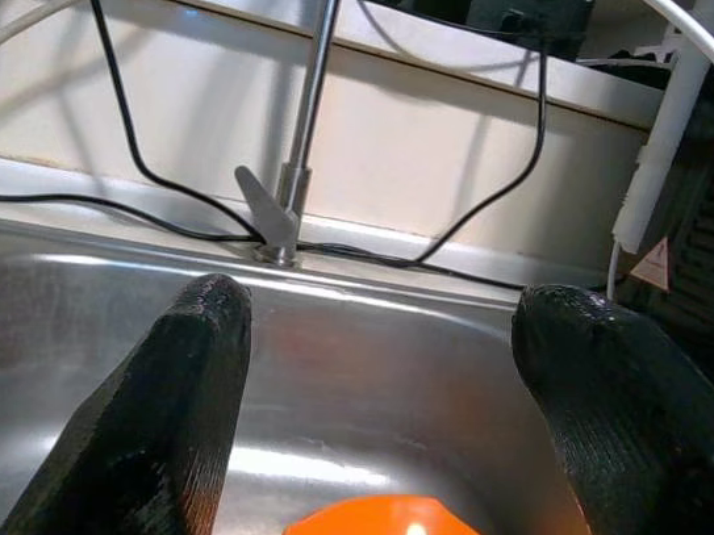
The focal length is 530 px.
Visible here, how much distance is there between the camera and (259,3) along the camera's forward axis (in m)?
0.443

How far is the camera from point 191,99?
484 mm

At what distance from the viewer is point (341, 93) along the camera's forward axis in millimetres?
506

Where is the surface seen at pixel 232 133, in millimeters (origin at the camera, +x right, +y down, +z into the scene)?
(-121, -130, 501)

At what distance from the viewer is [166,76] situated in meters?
0.473

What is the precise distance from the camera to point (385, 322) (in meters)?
0.472

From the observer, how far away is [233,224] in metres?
0.510

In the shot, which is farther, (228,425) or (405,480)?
(405,480)

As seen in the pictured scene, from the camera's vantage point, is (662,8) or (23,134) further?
(23,134)

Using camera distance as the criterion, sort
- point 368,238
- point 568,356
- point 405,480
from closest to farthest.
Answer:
point 568,356, point 405,480, point 368,238

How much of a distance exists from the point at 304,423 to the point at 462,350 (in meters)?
0.159

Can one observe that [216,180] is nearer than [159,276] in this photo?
No

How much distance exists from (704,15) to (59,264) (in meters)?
0.529

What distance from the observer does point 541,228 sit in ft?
1.968

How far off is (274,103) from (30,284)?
264mm

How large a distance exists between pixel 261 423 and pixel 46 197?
285mm

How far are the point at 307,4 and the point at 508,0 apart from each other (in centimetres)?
22.0

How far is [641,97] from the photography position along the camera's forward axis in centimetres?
53.9

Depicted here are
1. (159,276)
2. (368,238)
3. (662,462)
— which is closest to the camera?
(662,462)

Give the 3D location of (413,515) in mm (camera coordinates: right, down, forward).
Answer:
(45, 197, 420)

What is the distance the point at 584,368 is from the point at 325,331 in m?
0.395

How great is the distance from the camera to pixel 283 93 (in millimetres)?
498

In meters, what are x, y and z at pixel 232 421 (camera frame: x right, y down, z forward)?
(-0.022, 0.027, 0.091)
